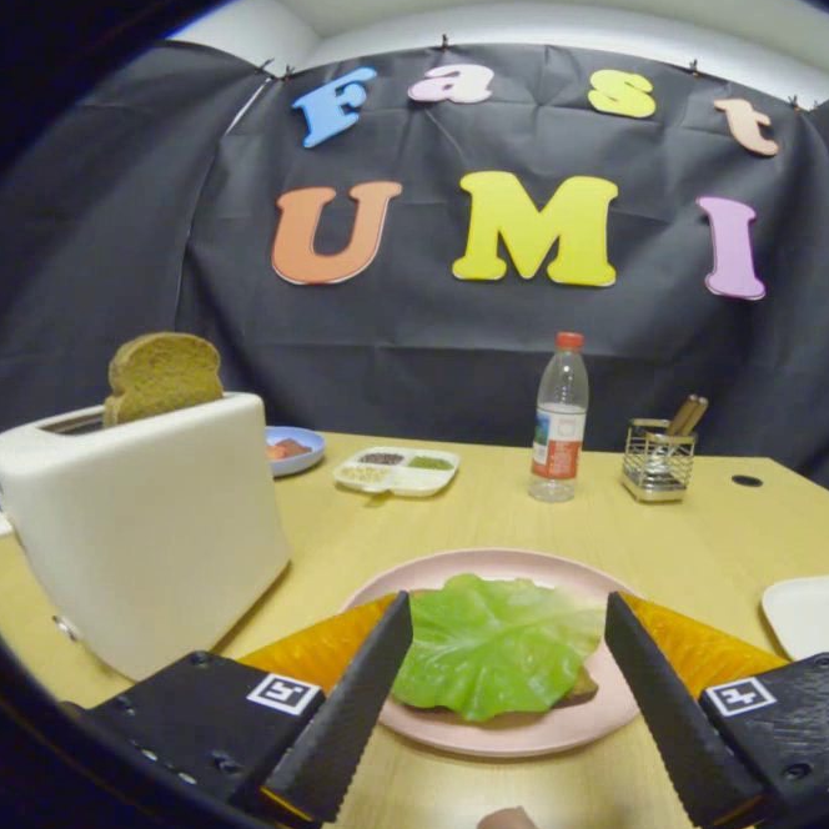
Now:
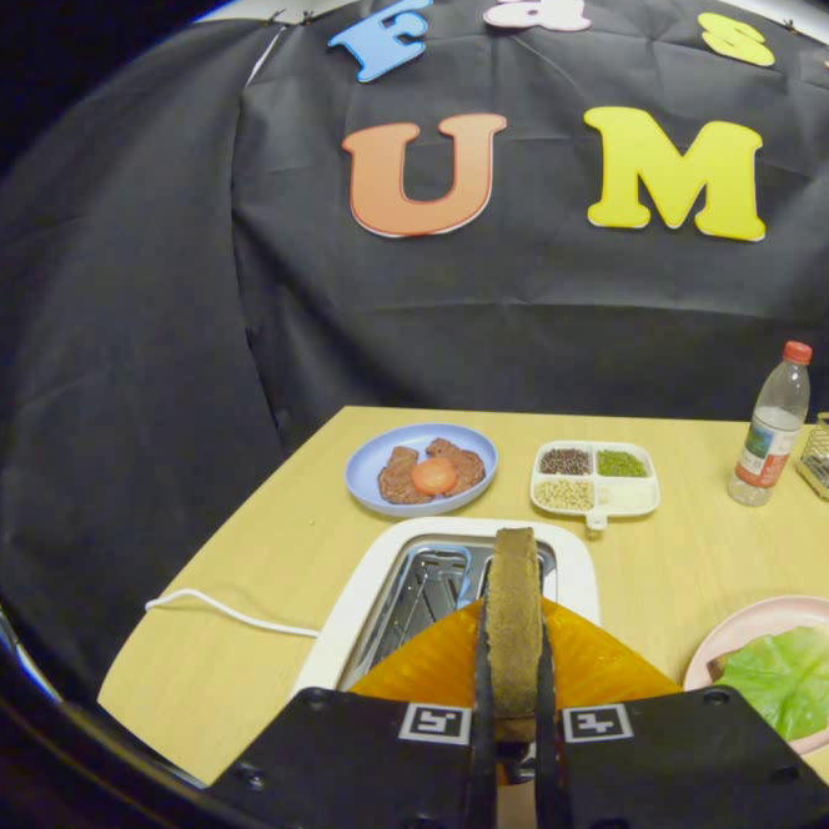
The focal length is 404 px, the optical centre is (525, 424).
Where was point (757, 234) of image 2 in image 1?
[606, 279]
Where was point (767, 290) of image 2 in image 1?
[616, 330]
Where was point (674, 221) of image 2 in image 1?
[528, 272]
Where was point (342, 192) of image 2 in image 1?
[268, 243]
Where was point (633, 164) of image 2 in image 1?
[495, 222]
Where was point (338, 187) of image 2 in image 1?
[267, 238]
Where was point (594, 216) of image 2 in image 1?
[458, 270]
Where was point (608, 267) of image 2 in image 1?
[466, 314]
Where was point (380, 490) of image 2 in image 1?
hidden
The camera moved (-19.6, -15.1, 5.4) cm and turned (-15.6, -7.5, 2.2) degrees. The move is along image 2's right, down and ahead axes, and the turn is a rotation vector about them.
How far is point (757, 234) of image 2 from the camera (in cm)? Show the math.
Match in image 1: (606, 279)
Lens distortion: too large to triangulate
Depth ≈ 60.8 cm
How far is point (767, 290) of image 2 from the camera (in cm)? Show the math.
Match in image 1: (616, 330)
Lens distortion: too large to triangulate
Depth ≈ 65.9 cm
